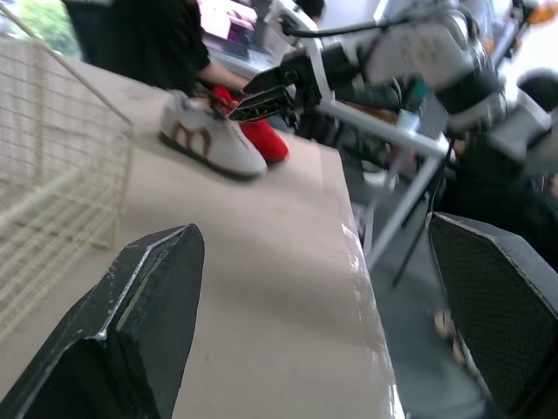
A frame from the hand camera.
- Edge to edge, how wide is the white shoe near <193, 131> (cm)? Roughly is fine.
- I'd say 6 centimeters.
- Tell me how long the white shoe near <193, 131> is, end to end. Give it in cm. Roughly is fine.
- It's 15 centimeters long.
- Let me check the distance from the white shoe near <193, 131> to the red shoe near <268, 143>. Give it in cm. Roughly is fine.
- They're about 11 centimeters apart.
